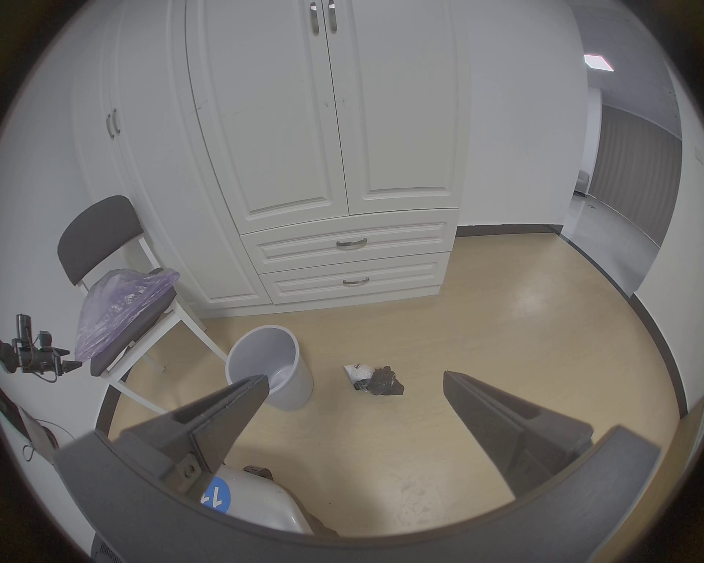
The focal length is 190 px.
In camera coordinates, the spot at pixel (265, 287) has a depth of 79 cm.
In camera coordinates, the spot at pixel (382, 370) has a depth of 55 cm.
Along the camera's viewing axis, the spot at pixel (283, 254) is 69 cm out.
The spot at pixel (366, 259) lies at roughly 72 cm from the camera.
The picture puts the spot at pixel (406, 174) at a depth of 52 cm.
